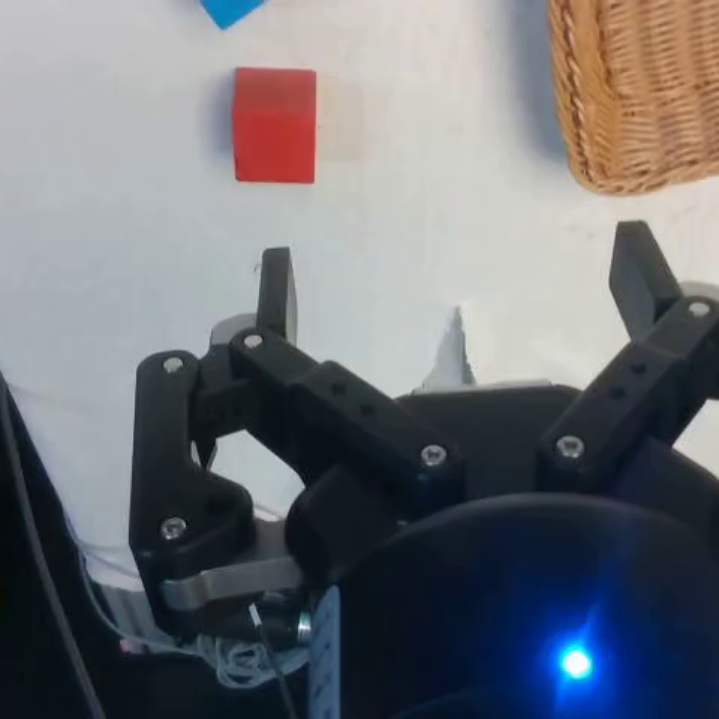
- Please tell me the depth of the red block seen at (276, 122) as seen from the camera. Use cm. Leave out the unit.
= 52.9
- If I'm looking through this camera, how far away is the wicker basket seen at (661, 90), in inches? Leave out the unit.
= 21.9
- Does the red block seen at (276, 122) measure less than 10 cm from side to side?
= yes
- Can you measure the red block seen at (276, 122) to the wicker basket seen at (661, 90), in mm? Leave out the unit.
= 234
